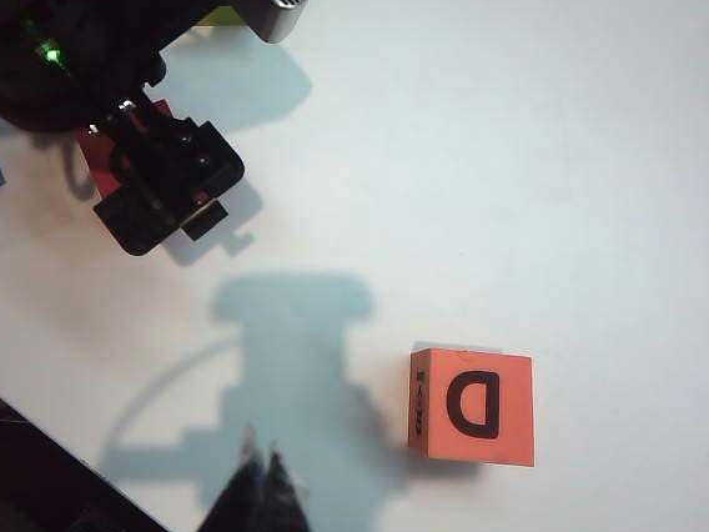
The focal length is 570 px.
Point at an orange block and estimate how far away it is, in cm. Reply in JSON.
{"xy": [472, 400], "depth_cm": 27.3}
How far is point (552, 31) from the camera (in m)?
0.38
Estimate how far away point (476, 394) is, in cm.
27.4
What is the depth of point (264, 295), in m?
0.33
